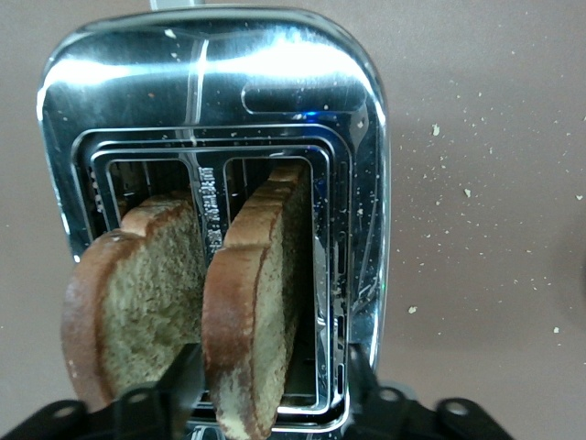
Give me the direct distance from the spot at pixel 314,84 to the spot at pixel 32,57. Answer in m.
Approx. 0.319 meters
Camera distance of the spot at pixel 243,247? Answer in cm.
Approx. 13.9 centimeters
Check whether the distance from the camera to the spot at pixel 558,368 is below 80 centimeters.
Yes
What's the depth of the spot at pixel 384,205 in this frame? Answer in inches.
Approx. 5.9 inches
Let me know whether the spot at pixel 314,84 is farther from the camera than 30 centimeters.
No
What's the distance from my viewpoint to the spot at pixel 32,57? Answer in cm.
Approx. 31.5 centimeters
